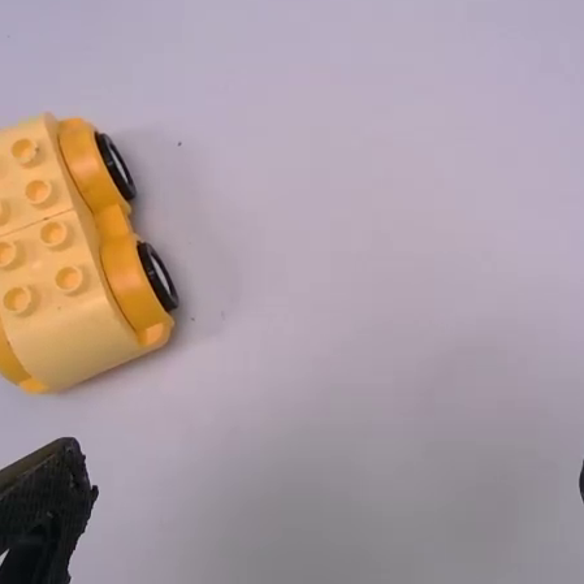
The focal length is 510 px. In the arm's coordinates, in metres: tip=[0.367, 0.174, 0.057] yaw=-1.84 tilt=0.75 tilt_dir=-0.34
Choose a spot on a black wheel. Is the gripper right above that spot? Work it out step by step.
Black wheel: pixel (161, 281)
Where the gripper would land: (321, 449)
Gap right in the image: about -0.055 m
Gap up in the image: about 0.055 m
Image right, in the arm's axes = (cos(yaw), sin(yaw)) = (cos(-1.84), sin(-1.84)) = (-0.266, -0.964)
Image up, in the arm's axes = (-sin(yaw), cos(yaw)) = (0.964, -0.266)
Move = gap right * image right + gap up * image up = -0.055 * (-0.266, -0.964) + 0.055 * (0.964, -0.266) = (0.068, 0.038) m
Goal = tip + move = (0.367, 0.174) + (0.068, 0.038) = (0.435, 0.212) m
Length of the move = sqrt(0.068^2 + 0.038^2) = 0.078 m
Lined up (within 0.02 m)? 0.078 >= 0.02, so no
